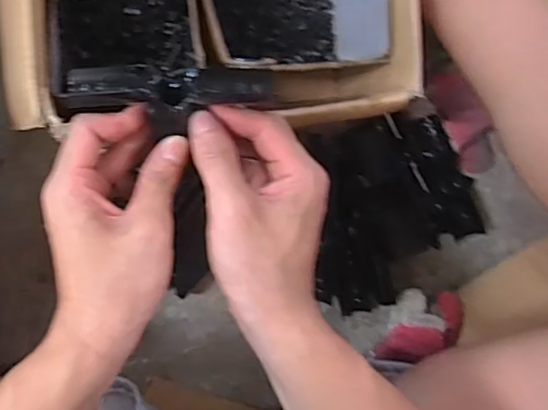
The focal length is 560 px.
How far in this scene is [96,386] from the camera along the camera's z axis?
306 millimetres

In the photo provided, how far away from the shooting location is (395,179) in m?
0.585

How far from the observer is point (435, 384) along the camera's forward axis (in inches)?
19.32

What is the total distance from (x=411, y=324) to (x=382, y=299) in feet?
0.105

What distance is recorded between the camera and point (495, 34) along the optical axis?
0.470 metres

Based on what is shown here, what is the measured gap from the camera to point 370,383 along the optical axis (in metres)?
0.339

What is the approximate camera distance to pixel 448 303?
604 millimetres

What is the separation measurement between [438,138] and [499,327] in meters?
0.193

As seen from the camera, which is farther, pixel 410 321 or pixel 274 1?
pixel 410 321

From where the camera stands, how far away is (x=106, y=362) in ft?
0.992

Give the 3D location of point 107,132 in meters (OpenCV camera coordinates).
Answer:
(-0.098, -0.043, 0.314)

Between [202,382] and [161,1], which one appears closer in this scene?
[161,1]

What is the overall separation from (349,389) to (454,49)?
30.6 cm

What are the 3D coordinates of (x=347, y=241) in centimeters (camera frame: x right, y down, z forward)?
(6.7, 3.0, 58.1)

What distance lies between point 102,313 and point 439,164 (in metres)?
0.401

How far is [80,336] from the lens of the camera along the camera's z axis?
0.295 meters

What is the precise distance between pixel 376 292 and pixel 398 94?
223 millimetres

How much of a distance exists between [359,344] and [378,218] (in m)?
0.131

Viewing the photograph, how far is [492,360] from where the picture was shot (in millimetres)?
504

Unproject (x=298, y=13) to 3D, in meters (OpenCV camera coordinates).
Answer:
(0.022, -0.186, 0.529)
